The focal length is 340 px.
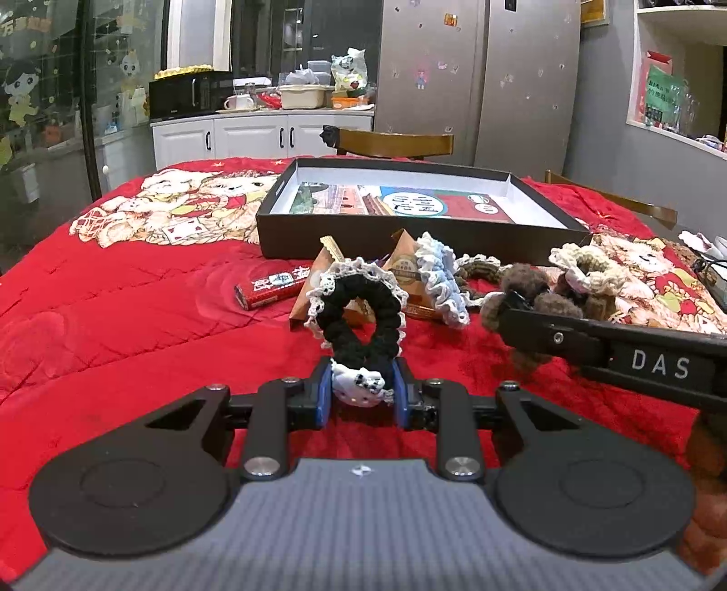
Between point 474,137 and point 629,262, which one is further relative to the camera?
point 474,137

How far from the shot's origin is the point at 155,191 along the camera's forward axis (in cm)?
45.3

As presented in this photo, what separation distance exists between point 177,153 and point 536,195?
6.742 feet

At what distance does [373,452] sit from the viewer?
140mm

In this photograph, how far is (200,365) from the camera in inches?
6.98

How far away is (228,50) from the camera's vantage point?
5.901 ft

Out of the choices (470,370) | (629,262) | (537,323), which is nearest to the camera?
(537,323)

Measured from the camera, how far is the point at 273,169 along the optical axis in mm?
551

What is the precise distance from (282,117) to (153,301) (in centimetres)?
174.2

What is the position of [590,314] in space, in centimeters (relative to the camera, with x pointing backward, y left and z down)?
(-21.8, -17.3, 2.2)

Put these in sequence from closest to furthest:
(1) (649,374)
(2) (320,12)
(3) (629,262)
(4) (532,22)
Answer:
(1) (649,374) → (3) (629,262) → (4) (532,22) → (2) (320,12)

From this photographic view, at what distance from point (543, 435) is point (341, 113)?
187.0 cm

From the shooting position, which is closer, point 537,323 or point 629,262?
point 537,323

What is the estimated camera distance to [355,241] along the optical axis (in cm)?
28.4

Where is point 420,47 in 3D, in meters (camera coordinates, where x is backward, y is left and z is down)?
(-1.154, -0.240, -0.997)

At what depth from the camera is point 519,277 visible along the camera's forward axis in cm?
17.6

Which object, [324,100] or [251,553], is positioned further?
[324,100]

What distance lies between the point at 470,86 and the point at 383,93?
380mm

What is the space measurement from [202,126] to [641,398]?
7.000 feet

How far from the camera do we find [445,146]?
108.1 cm

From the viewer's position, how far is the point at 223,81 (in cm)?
171.9

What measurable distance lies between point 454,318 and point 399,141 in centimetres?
106.3

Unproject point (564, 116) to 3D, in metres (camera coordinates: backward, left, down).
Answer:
(-1.253, -0.943, -0.799)
